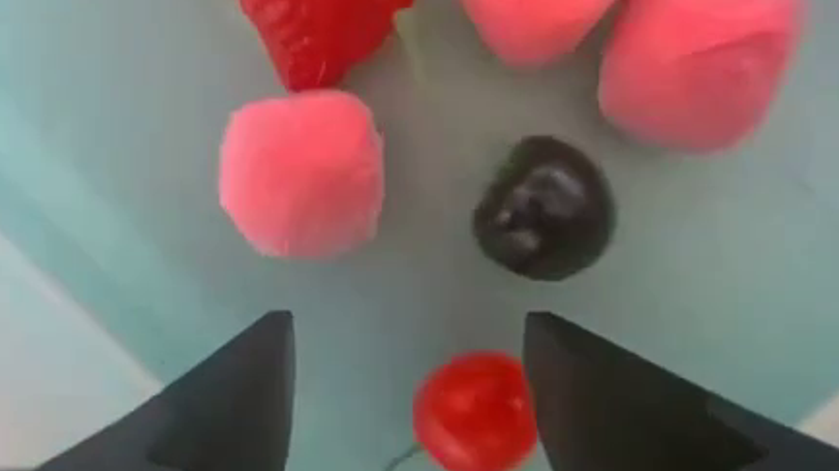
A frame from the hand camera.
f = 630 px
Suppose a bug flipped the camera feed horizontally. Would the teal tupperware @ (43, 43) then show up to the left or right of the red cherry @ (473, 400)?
right

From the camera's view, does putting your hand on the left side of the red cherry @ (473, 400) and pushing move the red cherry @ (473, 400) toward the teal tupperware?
no

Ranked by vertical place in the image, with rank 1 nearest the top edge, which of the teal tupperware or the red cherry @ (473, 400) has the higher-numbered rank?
the red cherry

